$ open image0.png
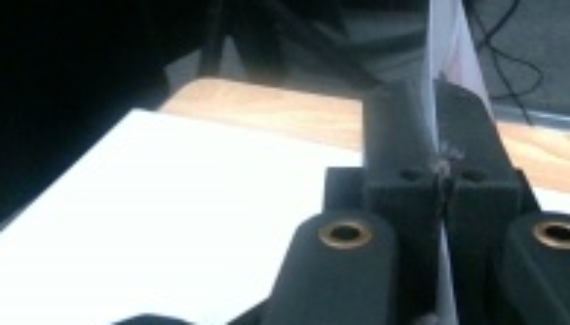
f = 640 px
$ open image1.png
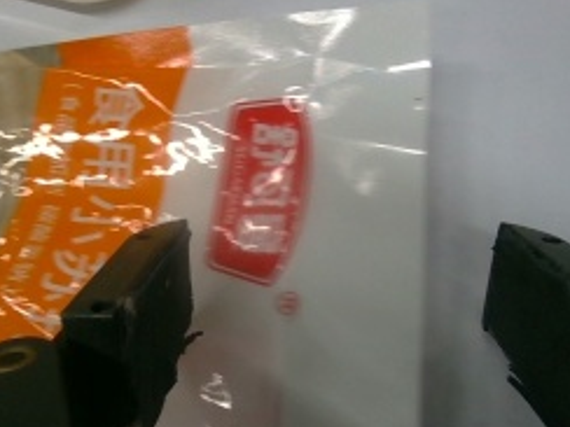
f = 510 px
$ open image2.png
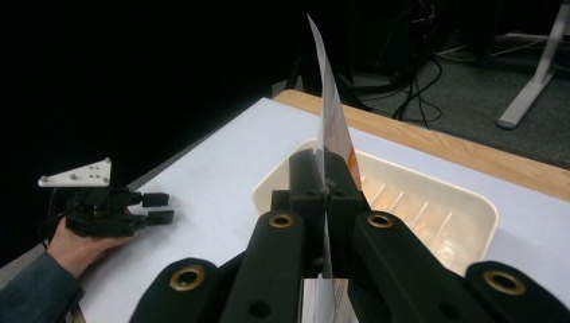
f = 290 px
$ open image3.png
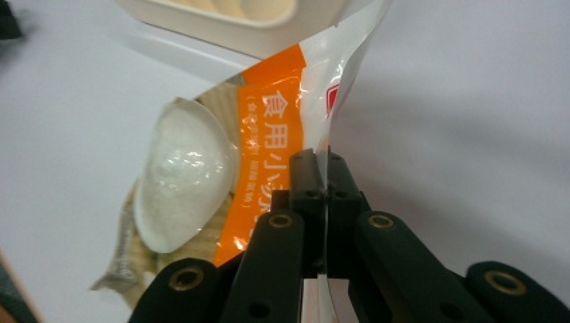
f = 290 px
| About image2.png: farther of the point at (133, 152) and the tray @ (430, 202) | the point at (133, 152) |
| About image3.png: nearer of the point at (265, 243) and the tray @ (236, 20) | the point at (265, 243) |
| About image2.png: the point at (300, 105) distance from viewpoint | 66.5 cm |
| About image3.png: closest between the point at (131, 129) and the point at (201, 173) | the point at (201, 173) |
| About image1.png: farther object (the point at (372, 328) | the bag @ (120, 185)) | the bag @ (120, 185) |
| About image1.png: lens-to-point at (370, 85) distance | 11.8 cm |
